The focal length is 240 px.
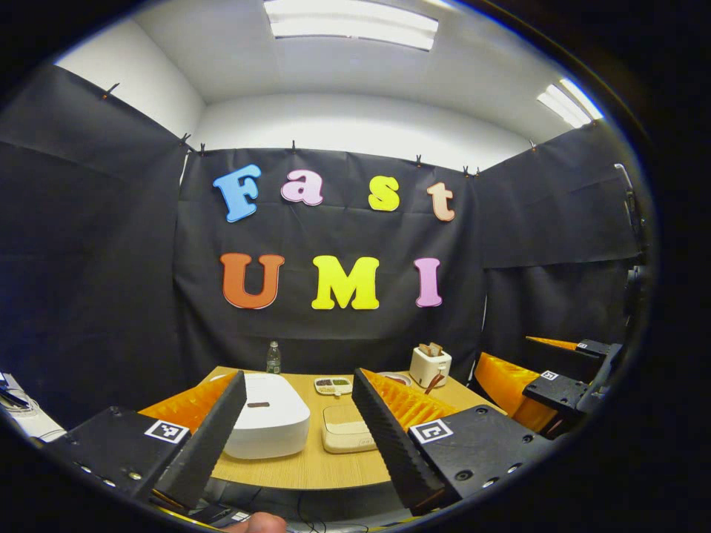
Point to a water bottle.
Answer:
(273, 357)

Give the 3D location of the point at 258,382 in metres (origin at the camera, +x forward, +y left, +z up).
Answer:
(0.539, 0.252, -0.366)

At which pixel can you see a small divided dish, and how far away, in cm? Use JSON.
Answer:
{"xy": [332, 385], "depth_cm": 82.5}

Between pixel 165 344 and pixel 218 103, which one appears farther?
pixel 218 103

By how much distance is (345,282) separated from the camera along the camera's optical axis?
113.0cm

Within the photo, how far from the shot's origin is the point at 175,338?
83.6cm

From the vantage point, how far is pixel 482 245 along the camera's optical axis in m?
1.187

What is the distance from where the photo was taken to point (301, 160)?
1.139 meters

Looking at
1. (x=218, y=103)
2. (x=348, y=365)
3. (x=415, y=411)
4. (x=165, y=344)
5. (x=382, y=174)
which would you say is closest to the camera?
(x=415, y=411)

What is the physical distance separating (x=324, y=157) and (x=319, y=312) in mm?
928

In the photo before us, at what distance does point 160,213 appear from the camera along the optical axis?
77.5 centimetres

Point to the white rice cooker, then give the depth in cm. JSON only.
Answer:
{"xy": [268, 415], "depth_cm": 38.1}

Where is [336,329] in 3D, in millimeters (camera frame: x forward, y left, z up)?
(1094, 81, -342)

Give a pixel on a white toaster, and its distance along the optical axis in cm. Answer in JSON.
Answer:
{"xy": [429, 363], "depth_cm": 81.5}

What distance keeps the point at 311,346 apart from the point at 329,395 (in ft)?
1.118

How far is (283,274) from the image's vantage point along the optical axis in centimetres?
107.1

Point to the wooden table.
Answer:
(308,467)

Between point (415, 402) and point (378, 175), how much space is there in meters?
1.286

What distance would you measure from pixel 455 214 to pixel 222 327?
137.5 cm

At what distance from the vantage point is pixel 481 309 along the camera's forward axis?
1152 mm

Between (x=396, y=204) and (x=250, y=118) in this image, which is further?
(x=250, y=118)

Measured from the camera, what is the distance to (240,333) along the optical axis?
97.8 centimetres
